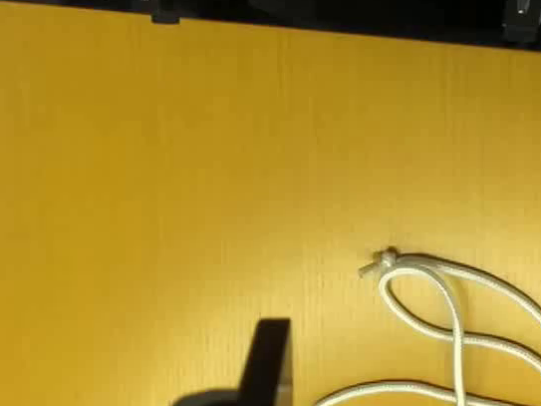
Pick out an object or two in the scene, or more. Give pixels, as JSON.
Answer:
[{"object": "rope", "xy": [458, 335]}]

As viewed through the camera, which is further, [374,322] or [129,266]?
[129,266]

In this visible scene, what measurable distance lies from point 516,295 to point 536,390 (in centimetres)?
6.5

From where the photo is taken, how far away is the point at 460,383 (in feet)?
1.515

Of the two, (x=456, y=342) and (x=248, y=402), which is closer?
(x=248, y=402)

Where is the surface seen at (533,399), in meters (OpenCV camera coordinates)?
(0.170, 0.127, 0.451)

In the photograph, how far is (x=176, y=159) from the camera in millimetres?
510

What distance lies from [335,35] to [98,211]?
211mm

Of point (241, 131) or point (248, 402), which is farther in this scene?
point (241, 131)

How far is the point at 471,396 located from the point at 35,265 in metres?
0.330

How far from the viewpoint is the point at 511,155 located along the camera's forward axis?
0.434m

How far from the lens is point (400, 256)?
1.528ft

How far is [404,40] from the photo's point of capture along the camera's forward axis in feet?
1.466

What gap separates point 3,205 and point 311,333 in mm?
248

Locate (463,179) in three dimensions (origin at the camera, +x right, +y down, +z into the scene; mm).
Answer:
(121, -15, 447)

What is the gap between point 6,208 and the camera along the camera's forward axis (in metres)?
0.563

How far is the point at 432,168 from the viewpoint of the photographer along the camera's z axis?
452 millimetres

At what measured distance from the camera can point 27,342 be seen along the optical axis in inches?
22.79
